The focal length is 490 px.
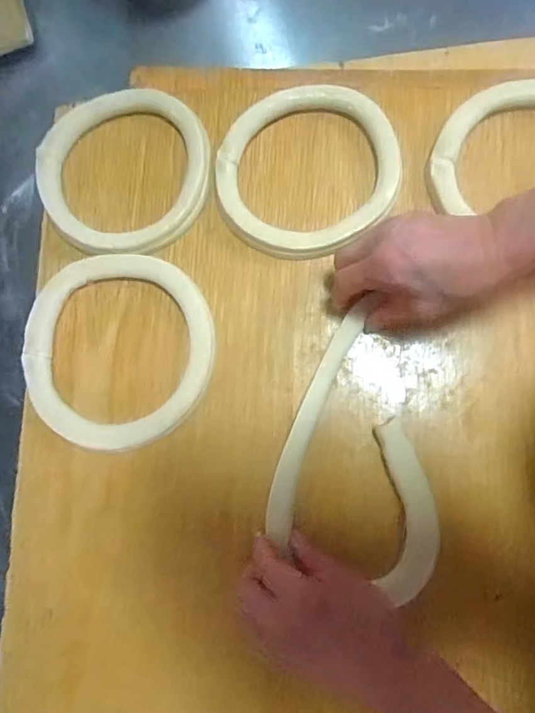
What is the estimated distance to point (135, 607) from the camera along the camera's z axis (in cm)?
39.4

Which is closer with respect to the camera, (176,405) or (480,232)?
(480,232)

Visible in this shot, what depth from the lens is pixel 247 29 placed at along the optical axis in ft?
1.690

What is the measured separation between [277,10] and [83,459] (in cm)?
48.3

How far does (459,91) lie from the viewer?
0.449m

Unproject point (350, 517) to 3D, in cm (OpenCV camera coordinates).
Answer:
(6.3, 12.2, 37.3)

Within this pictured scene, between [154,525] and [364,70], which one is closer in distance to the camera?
[154,525]

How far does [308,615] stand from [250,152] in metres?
0.386

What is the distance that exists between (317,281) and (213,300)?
9.3 cm

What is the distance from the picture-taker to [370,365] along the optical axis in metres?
0.413

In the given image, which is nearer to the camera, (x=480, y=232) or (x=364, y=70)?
(x=480, y=232)

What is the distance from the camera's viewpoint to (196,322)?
1.425 feet

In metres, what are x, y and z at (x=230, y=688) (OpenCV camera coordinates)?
(-0.028, 0.256, 0.380)

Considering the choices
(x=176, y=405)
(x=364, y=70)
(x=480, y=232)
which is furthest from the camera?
(x=364, y=70)

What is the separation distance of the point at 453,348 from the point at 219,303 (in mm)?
204

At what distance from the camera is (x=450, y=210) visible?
0.428m

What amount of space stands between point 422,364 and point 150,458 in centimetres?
23.9

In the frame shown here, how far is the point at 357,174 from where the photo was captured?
0.440 meters

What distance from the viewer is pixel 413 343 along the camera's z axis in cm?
41.7

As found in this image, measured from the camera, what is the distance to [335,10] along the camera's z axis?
49.7 centimetres

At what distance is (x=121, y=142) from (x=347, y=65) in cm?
22.9

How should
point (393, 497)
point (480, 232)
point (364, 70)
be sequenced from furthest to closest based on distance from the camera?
1. point (364, 70)
2. point (393, 497)
3. point (480, 232)

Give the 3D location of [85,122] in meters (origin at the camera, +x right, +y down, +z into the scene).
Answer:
(-0.171, -0.220, 0.465)
